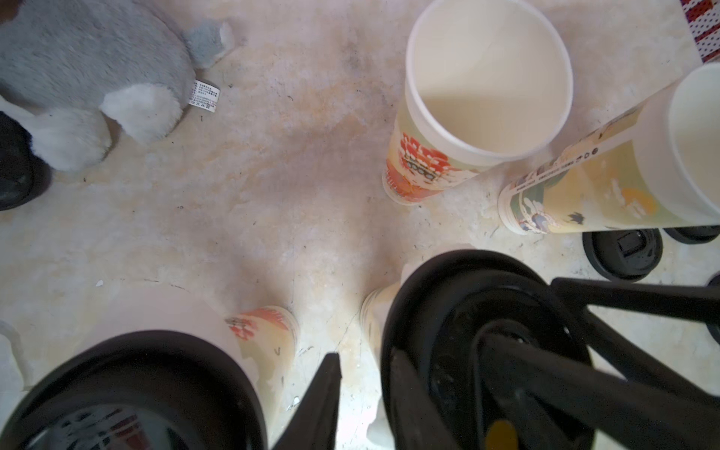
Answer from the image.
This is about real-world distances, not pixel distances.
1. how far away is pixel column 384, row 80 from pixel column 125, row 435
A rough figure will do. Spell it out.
Thirteen inches.
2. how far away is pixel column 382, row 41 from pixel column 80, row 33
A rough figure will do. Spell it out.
Eleven inches.
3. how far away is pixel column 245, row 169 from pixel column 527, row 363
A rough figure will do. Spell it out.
Eleven inches.
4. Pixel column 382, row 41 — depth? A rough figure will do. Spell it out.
Thirteen inches.
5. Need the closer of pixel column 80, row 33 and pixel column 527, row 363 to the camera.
Pixel column 527, row 363.
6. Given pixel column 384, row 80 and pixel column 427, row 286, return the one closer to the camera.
Pixel column 427, row 286.
